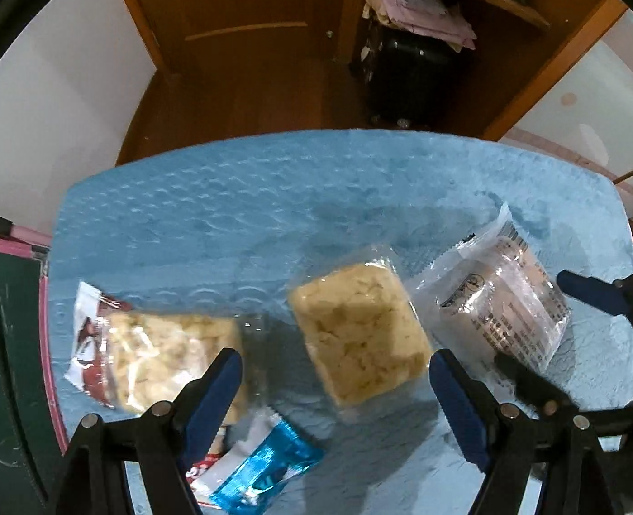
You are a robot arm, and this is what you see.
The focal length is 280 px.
Prompt: From the viewpoint of this shot, is the small blue foil pack under 55 millimetres away? True or false? Answer skip if you can't see it.
Response: false

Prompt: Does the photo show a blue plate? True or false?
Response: false

Prompt: Please report the distance between the lens and pixel <503, 322>. Use millimeters. Tell me briefly.
Response: 132 millimetres.

Prompt: Is pixel <247, 272> at a shallower depth than the black suitcase? True or false? Answer skip if you can't see it.
Response: true

Prompt: Give the depth of pixel <187, 305> relative to the camera. Use millimeters. Tell me briefly.
Response: The depth is 162 millimetres.

Prompt: Point to a blue cloth-covered table, then give the depth in millimeters. Answer skip if you can't see it.
Response: <289, 189>, 179 millimetres

